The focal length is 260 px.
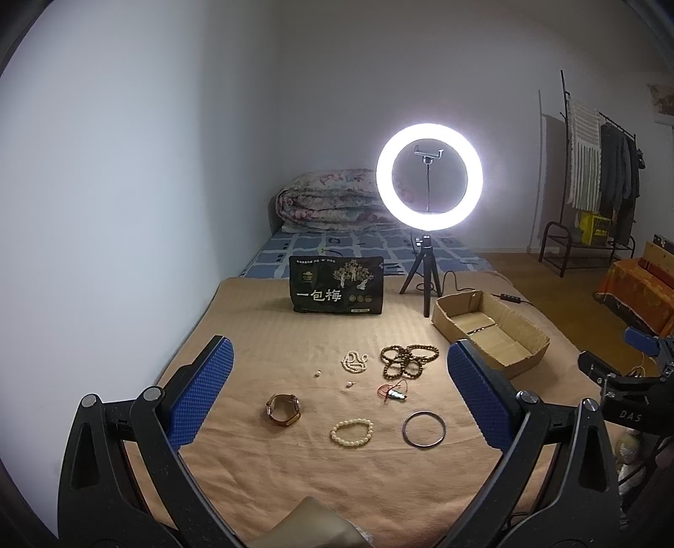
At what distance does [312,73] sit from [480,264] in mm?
1610

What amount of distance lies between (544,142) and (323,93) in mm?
1930

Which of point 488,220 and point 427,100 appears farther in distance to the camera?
point 488,220

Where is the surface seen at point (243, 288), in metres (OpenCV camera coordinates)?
(-0.295, 0.069, 0.770)

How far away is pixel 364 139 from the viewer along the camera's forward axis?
1.640 m

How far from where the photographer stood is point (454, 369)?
0.332 ft

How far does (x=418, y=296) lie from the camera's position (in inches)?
28.56

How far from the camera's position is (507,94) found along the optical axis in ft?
4.677

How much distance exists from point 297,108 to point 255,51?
68.9cm

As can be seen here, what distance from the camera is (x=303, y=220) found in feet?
4.466

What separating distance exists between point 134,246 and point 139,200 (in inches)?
3.66

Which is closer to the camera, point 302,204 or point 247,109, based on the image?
point 247,109

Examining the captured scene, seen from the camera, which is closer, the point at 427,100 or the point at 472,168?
the point at 472,168

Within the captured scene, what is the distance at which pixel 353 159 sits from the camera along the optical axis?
169.6cm

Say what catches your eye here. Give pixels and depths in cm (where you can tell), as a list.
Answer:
- cream bead bracelet (351,432)
- black snack bag (335,290): 64.3 cm
- tripod (427,260): 64.0 cm
- dark bangle (423,428)
- small pearl strand (355,361)
- gold watch (283,408): 38.2 cm

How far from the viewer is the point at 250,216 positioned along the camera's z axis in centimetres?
104.5

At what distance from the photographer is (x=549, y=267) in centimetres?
164.5

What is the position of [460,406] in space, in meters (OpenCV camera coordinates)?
(0.209, 0.241, 0.361)
